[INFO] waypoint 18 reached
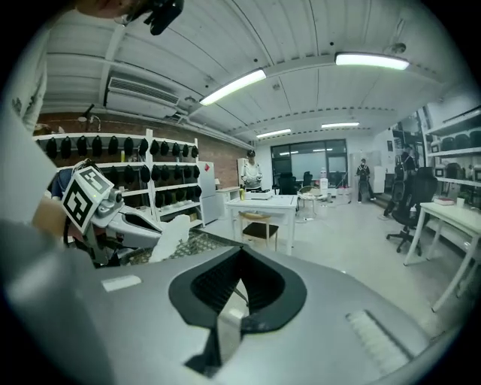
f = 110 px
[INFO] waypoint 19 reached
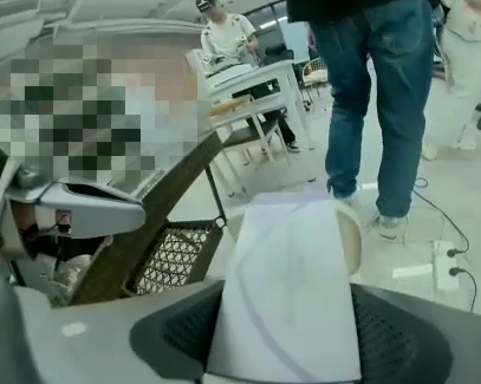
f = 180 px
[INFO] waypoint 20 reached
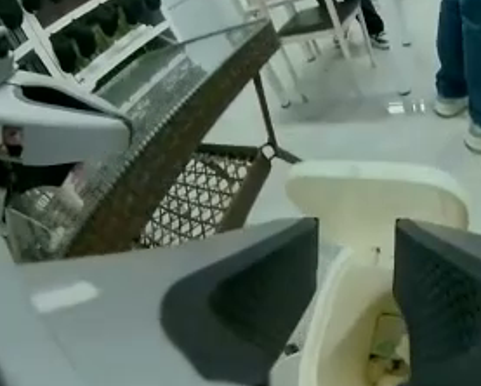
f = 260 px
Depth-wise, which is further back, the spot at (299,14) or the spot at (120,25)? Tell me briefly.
The spot at (120,25) is further away.
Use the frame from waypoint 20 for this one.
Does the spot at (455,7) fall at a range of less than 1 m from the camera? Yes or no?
yes
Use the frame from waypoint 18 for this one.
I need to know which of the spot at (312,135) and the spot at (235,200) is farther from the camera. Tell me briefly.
The spot at (312,135) is the farther one.
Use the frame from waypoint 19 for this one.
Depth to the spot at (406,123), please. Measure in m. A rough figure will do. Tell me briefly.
It's roughly 0.4 m from the lens.
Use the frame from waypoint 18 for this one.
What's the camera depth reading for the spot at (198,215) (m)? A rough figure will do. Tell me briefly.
2.6 m, roughly.
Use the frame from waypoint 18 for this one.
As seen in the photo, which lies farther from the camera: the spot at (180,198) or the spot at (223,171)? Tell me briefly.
the spot at (223,171)
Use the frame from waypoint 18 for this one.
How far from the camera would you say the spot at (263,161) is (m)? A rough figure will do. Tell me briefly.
5.2 m.
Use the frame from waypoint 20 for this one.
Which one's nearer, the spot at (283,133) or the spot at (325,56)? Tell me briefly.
the spot at (283,133)
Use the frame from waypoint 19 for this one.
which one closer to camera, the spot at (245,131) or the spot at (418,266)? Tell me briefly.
That's the spot at (418,266).
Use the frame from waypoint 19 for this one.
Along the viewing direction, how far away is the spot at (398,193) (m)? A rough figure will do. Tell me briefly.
The camera is 0.5 m from the spot at (398,193).
